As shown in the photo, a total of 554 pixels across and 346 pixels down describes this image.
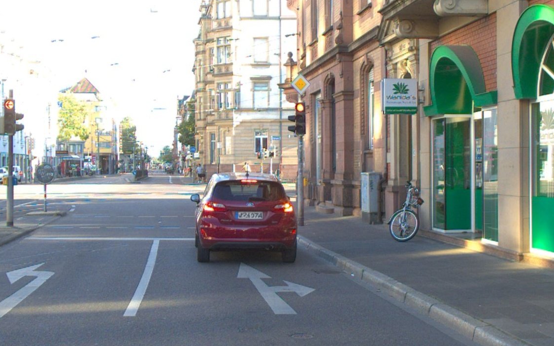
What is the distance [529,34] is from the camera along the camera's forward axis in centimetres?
1156

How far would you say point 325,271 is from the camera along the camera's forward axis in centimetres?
1250

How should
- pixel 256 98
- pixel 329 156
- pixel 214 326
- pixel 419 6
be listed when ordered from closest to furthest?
1. pixel 214 326
2. pixel 419 6
3. pixel 329 156
4. pixel 256 98

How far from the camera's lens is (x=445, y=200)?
16386mm

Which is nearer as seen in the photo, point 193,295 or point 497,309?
point 497,309

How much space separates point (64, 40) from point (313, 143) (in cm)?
939

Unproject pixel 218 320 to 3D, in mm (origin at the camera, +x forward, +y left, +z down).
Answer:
(8131, 595, 1437)

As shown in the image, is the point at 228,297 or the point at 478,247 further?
the point at 478,247

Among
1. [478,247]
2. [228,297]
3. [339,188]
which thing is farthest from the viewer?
[339,188]

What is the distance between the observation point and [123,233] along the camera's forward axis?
18537mm

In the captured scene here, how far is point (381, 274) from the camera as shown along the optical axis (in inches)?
438

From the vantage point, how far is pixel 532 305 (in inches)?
334

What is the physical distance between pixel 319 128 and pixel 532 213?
16.8m

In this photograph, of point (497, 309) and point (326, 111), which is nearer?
point (497, 309)

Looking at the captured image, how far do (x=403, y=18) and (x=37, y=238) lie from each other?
8829 millimetres

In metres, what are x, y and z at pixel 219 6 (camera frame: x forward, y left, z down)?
(72.10, 5.22, -14.43)

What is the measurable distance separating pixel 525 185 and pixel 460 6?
125 inches

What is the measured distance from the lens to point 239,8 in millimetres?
71444

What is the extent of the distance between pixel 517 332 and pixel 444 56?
841cm

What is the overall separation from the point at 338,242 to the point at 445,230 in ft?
7.06

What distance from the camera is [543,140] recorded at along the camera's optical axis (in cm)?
1213

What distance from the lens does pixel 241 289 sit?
10.4m

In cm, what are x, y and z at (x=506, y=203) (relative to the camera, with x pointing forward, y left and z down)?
(1289, -372, 48)
